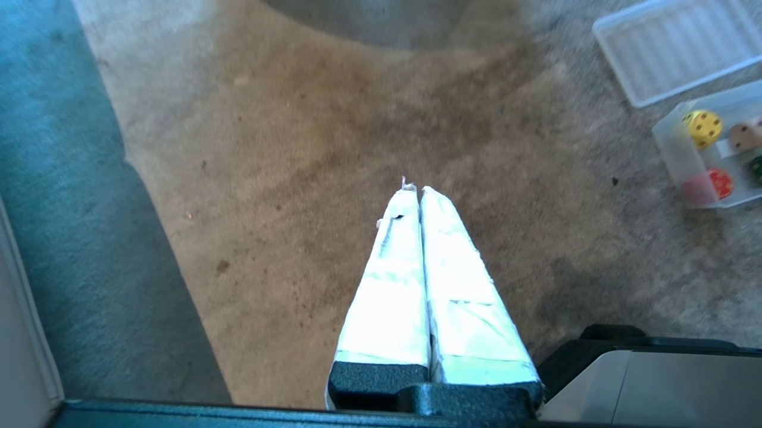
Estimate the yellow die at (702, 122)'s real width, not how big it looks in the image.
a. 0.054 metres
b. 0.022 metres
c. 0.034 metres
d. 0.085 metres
a.
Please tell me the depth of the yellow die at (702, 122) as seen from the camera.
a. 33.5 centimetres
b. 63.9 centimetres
b.
